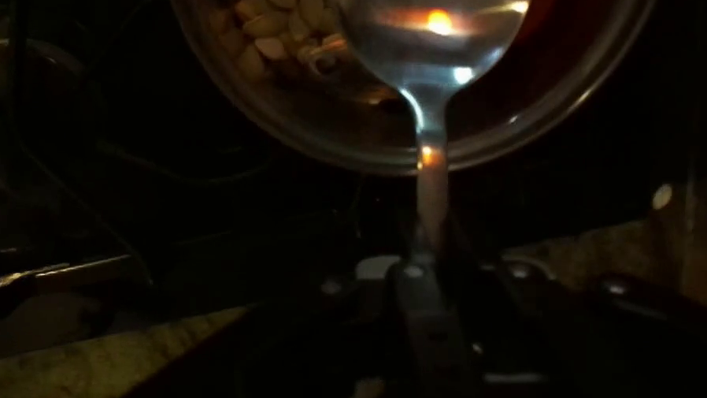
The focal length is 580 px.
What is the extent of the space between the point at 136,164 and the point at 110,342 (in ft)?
0.613

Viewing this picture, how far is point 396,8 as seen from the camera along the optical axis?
180 millimetres

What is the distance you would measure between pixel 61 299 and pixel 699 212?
47.9 centimetres

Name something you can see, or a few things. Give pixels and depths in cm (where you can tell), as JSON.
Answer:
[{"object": "silver ladle", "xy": [438, 49], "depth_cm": 18.0}, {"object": "pot", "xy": [360, 163]}]

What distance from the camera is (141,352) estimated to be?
0.442 m

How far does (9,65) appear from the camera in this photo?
285mm

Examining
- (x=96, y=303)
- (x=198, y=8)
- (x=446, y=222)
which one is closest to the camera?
(x=446, y=222)

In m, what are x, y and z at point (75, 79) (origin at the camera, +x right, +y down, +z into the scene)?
(-0.149, -0.064, 0.303)

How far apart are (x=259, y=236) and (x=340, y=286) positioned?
260 mm

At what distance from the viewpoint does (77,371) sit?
442 millimetres

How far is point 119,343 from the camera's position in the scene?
436 mm

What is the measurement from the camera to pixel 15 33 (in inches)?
10.93

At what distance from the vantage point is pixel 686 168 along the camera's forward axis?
17.26 inches

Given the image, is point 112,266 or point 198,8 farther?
point 112,266

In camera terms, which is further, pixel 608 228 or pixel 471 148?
pixel 608 228

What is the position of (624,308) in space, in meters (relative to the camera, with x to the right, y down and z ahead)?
(0.053, 0.022, 0.117)

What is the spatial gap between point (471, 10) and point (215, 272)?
0.972 feet

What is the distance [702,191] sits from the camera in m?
0.447
